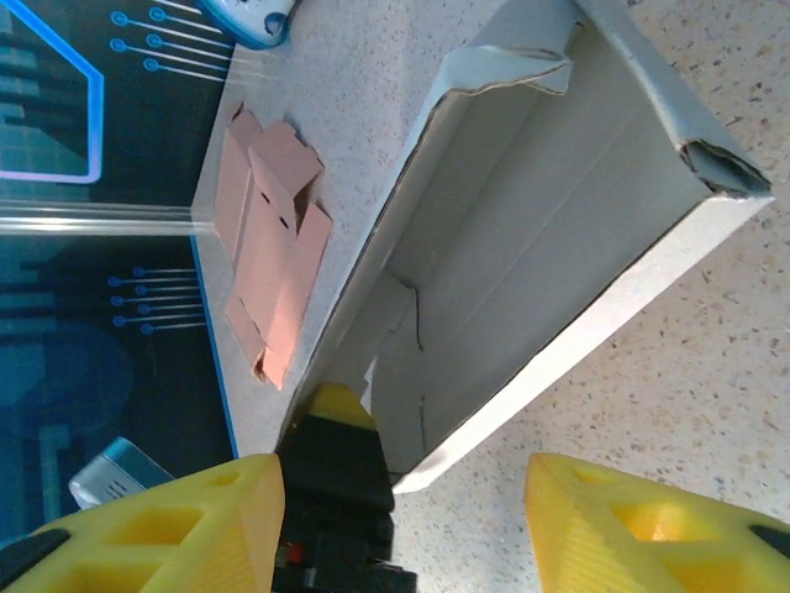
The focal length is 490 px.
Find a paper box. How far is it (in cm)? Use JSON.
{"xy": [275, 246], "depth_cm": 49.2}
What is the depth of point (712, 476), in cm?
18.1
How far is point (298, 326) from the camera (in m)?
0.494
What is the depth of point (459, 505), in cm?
30.4
